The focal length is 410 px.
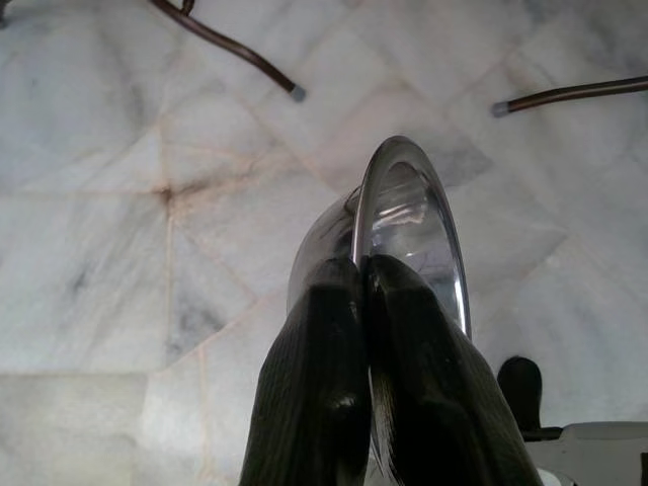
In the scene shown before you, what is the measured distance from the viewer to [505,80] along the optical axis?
82.4 cm

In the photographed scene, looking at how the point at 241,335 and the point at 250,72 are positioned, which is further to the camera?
the point at 250,72

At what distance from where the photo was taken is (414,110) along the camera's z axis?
0.81 metres

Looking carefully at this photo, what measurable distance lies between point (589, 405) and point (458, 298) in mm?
638

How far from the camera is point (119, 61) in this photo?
33.02 inches

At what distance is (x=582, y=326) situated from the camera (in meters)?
0.70

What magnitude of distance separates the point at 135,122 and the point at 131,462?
617mm

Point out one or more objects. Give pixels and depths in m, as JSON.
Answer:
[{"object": "small steel bowl", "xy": [405, 217], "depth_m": 0.198}]

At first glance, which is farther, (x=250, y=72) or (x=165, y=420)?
(x=250, y=72)

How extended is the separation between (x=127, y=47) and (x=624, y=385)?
111.9 cm

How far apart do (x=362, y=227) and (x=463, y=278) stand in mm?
121

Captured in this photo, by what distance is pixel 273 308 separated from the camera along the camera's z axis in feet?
2.34

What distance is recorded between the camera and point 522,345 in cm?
69.3

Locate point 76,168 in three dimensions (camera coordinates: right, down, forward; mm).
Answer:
(-487, -145, 799)

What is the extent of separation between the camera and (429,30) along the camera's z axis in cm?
84.2

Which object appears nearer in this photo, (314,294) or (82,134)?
(314,294)

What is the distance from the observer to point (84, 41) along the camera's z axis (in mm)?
850

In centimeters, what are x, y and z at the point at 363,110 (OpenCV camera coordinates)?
(7.4, -25.9, 80.6)
